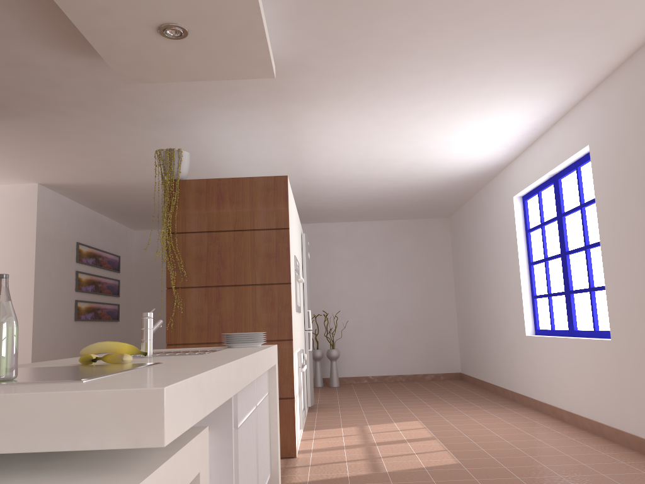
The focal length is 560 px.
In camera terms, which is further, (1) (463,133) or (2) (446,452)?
(1) (463,133)

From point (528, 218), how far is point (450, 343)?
11.0ft

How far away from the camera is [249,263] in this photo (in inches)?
159

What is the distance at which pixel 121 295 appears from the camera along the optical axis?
821 centimetres

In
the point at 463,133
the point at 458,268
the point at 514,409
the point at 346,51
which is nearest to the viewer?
the point at 346,51

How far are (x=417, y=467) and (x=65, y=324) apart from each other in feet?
15.2

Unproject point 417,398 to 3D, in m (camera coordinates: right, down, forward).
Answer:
(1.12, 1.84, 6.55)

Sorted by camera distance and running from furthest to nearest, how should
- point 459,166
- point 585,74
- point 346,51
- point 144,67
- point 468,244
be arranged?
1. point 468,244
2. point 459,166
3. point 585,74
4. point 346,51
5. point 144,67

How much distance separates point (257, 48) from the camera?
2960mm

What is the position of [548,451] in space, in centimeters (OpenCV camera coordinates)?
(151, 140, 374)

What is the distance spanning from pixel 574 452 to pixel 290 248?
2.35 meters

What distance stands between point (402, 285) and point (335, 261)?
1.11 meters

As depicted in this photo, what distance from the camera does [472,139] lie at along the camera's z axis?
5.05m

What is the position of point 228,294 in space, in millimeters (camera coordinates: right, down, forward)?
(-671, 377, 4005)

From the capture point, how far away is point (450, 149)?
5.32 m

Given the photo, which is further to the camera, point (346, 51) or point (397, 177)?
point (397, 177)

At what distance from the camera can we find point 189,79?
3293 millimetres

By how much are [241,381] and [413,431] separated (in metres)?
3.18

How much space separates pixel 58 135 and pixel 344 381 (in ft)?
18.2

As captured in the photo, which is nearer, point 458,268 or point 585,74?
point 585,74

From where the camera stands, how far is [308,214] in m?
8.15

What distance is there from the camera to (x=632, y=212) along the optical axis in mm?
3595

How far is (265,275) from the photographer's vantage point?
402 cm
